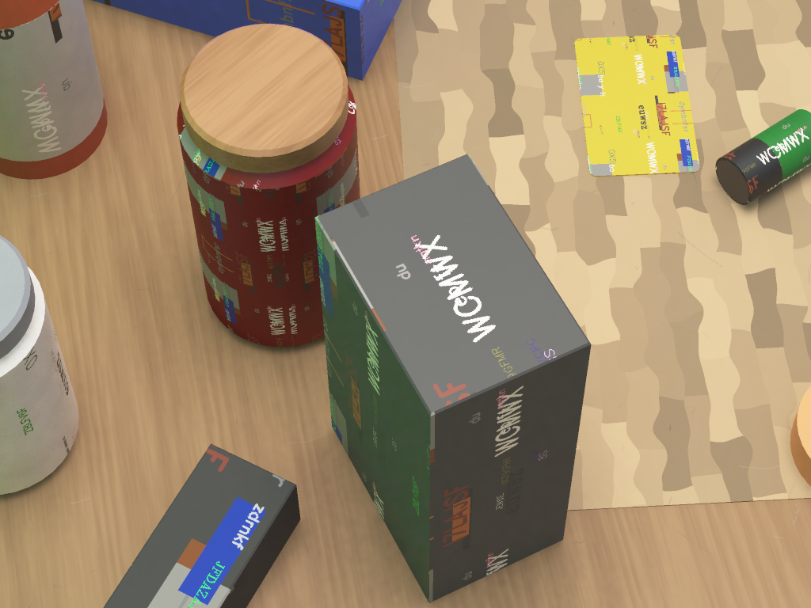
> The spot at pixel column 72, row 259: more than 200 cm from the lens or not? Return JSON.
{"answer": false}
> Relative to the camera, is the card at column 636, row 106 nearer than the jar at column 266, row 173? Return JSON.
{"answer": false}
> What's the distance to the box at column 451, row 374 from the camera position (centimetres)? Return JSON.
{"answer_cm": 71.0}
